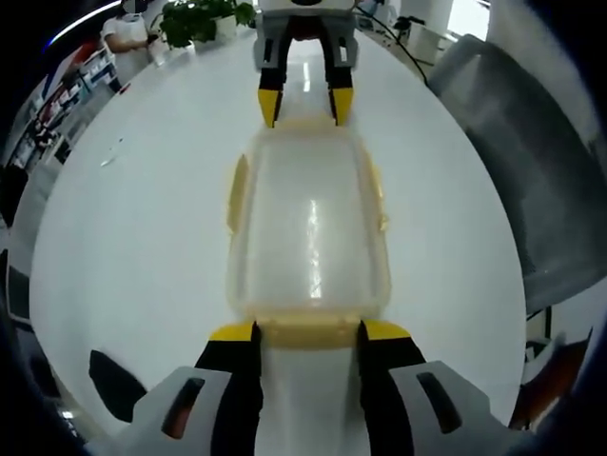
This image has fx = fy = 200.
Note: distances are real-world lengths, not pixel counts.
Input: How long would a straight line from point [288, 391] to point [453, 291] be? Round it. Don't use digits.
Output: Fourteen centimetres
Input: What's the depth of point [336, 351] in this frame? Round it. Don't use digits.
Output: Eleven centimetres
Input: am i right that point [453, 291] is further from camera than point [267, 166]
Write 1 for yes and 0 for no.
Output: 0
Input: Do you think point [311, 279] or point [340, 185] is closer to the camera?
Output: Point [311, 279]
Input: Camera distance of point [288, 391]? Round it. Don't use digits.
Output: Ten centimetres
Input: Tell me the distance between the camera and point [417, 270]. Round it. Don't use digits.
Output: Thirteen centimetres
